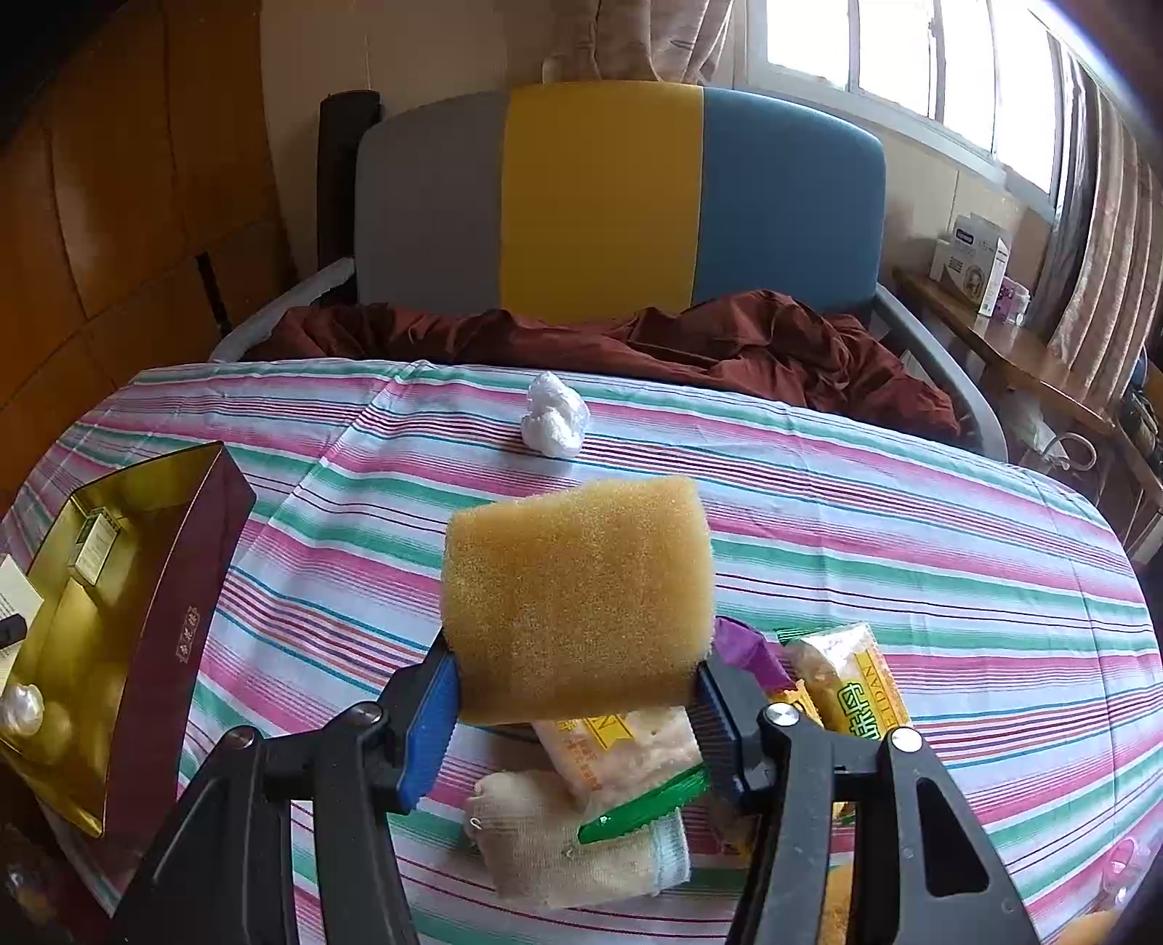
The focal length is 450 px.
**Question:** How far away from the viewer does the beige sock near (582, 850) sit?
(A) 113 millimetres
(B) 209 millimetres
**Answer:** A

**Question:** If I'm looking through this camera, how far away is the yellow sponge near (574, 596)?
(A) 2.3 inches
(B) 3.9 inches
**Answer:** B

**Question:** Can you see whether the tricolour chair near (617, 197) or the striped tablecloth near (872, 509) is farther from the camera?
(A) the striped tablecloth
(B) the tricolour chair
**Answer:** B

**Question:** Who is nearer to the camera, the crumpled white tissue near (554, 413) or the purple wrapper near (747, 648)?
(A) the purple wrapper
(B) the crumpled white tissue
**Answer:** A

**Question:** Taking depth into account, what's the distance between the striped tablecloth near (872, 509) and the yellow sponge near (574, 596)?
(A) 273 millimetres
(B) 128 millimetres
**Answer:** A

